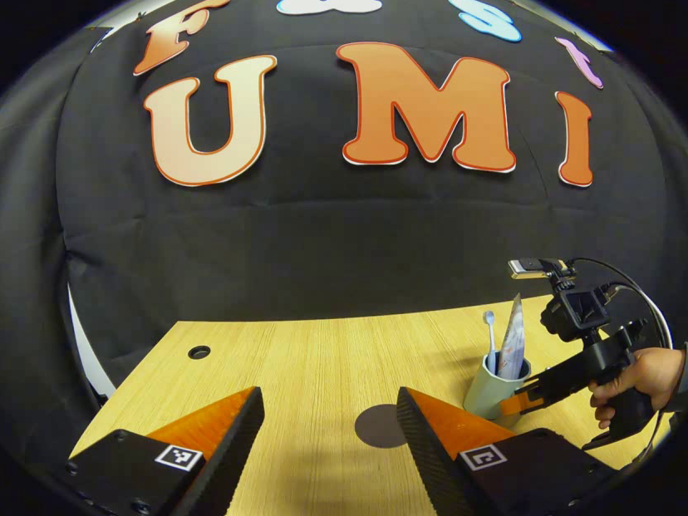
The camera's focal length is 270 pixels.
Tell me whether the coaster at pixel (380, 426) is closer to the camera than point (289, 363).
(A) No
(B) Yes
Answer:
B
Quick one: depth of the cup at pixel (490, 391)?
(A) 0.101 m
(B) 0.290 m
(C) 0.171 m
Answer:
B
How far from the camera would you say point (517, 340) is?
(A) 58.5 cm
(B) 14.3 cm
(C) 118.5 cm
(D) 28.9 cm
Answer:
D
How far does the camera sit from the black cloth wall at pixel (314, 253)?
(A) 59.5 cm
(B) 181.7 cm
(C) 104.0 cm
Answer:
A
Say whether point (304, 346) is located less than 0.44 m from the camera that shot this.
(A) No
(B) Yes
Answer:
A
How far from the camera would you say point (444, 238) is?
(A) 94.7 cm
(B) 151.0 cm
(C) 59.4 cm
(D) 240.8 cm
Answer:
C
